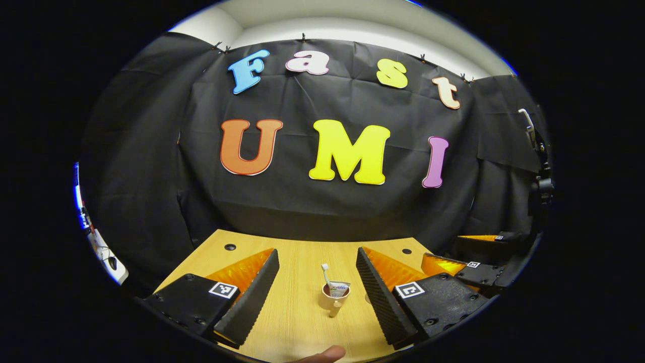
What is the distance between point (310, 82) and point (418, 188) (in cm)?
84.7

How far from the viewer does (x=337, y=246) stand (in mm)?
746

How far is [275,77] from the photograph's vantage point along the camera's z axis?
0.633 m

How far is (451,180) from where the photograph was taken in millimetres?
761

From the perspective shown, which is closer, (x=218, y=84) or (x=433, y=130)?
(x=218, y=84)

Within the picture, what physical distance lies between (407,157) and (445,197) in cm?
40.9

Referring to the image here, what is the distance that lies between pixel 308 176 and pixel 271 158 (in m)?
0.188

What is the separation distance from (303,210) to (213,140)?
1.944ft

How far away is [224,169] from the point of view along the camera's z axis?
66.2 centimetres

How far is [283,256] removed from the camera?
61.5 cm

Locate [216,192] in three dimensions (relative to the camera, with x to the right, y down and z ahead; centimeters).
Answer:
(-50.9, 3.8, 66.6)

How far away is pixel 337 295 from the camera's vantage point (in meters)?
0.338

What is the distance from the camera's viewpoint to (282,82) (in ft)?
2.111

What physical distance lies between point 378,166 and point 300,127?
0.422 metres

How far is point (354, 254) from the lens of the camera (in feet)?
2.236

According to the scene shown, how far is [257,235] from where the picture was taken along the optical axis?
736 millimetres

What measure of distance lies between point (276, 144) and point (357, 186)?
42.9 centimetres

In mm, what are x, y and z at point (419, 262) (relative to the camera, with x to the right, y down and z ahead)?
(474, 418, 590)

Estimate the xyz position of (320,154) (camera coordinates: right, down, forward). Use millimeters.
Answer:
(-2, -159, 705)
